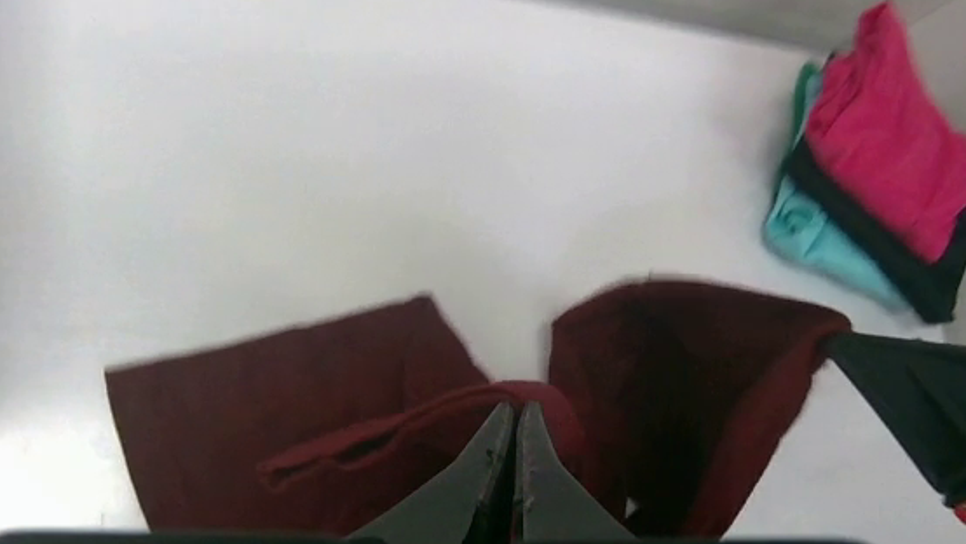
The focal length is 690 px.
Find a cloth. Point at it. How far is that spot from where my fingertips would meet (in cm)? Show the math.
Where the fingertips would meet: at (516, 412), depth ≈ 14.9 cm
Cloth: at (879, 136), depth ≈ 62.4 cm
Forward = object depth - fingertip depth = 62.4 - 14.9 = 47.5 cm
Right of the fingertips ≈ 31.4 cm
Down from the fingertips ≈ -19.9 cm
Total distance = √(forward² + right² + down²) = √(47.5² + 31.4² + (-19.9)²) = 60.3 cm
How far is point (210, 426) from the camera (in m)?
0.409
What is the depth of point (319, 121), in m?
0.480
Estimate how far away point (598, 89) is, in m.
0.609
